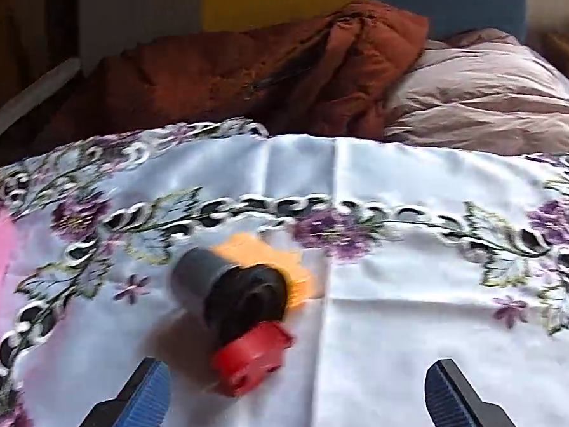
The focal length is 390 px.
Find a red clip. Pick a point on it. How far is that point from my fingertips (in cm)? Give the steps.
Where the fingertips would meet: pixel (300, 364), depth: about 12.9 cm
Red clip: pixel (241, 363), depth: about 18.9 cm
Ahead = object depth - fingertip depth = 18.9 - 12.9 = 6.0 cm
Right of the fingertips: about -2.9 cm
Down from the fingertips: about 1.7 cm
Distance = sqrt(ahead^2 + right^2 + down^2) = sqrt(6.0^2 + (-2.9)^2 + 1.7^2) = 6.9 cm
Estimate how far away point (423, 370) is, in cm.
21.8
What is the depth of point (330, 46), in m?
0.536
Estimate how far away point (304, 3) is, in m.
0.719
